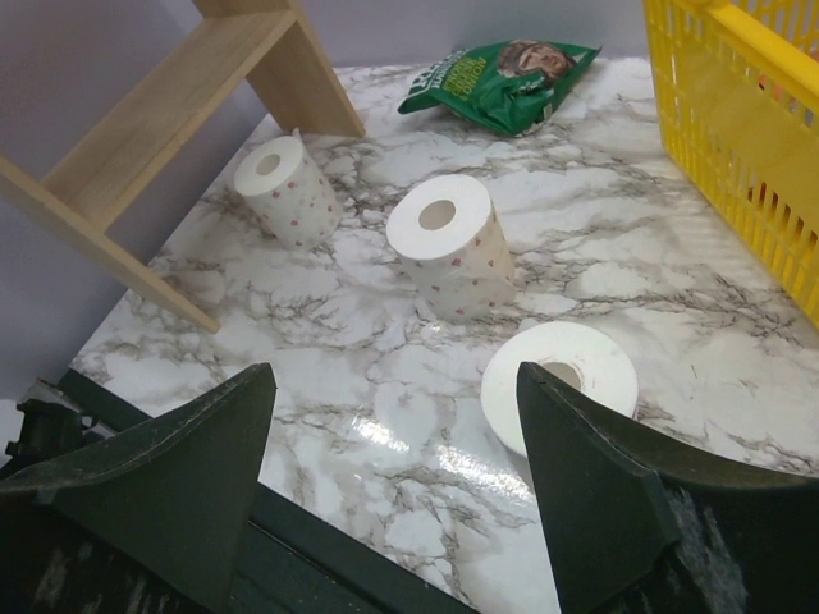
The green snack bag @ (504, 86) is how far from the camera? 67.5 cm.
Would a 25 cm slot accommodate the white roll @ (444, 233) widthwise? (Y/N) Y.
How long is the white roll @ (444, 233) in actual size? 14.9 cm.
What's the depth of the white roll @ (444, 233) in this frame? 47.6 cm.
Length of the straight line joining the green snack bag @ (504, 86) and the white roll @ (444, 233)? 31.8 cm.
